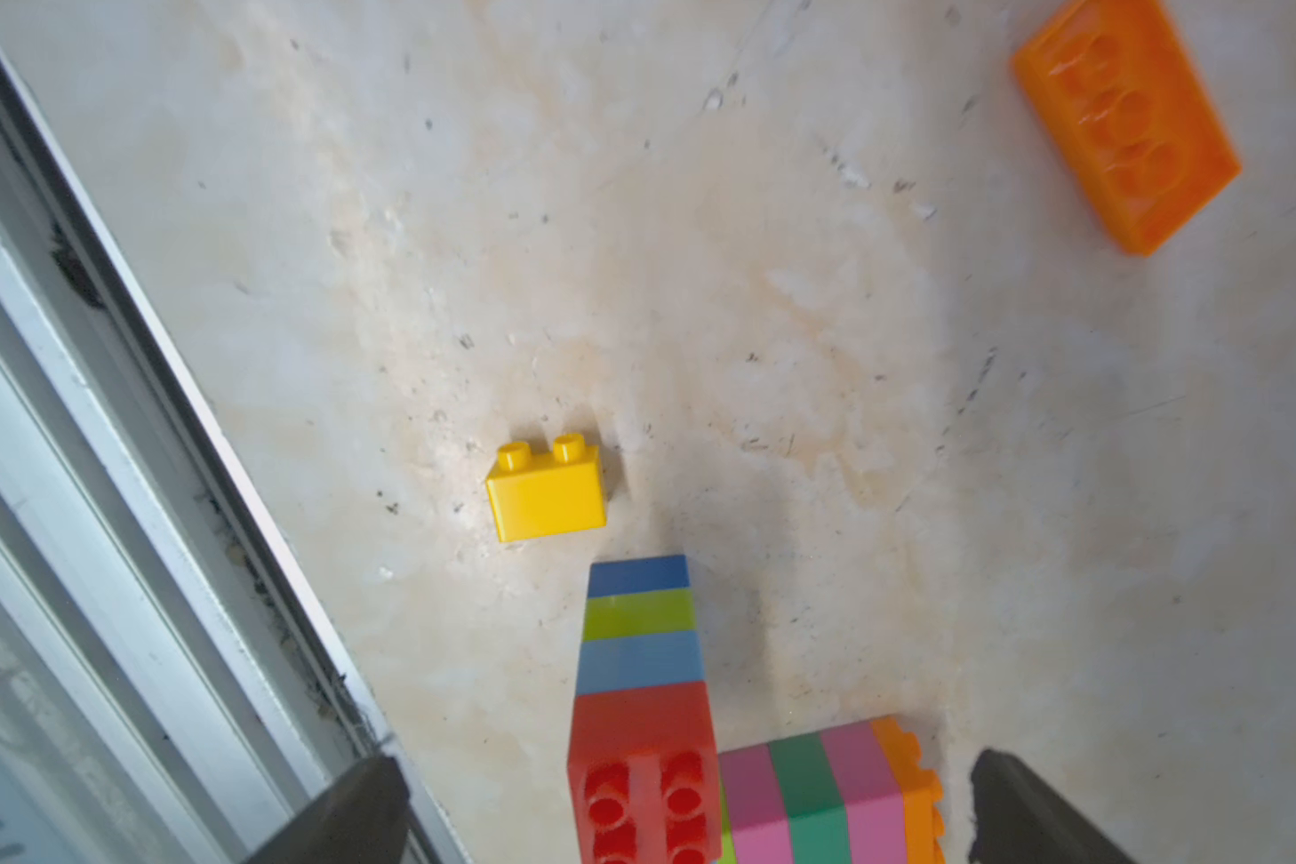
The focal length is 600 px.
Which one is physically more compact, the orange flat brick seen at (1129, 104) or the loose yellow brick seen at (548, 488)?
the loose yellow brick
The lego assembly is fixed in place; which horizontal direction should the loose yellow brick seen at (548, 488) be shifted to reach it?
right
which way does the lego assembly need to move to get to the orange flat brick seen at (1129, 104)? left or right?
right
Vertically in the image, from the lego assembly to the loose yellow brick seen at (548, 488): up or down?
up
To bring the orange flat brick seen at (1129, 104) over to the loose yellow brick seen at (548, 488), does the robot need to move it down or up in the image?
down
